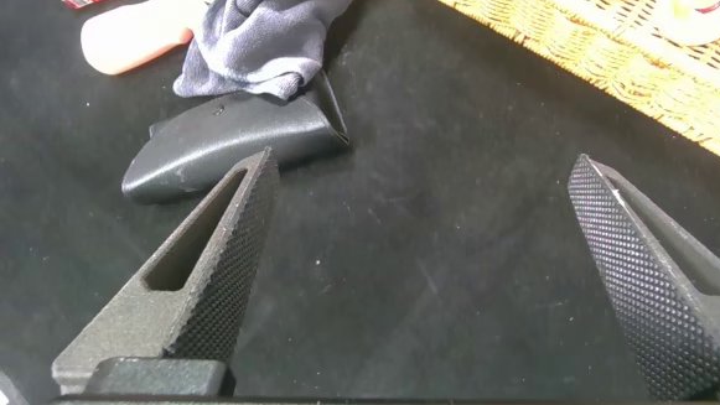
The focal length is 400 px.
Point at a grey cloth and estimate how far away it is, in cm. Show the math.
Pixel: (254, 52)
Endpoints: (213, 3), (322, 48)
Size in the image = √((322 − 213)² + (48 − 3)²) = 118 px
Actual size ≈ 9.0 cm
Distance = focal length × actual size ÷ size in the image = 400 × 9.0 ÷ 118 = 30.5 cm
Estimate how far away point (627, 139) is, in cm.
27.8
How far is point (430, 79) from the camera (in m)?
0.315
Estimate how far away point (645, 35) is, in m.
0.223
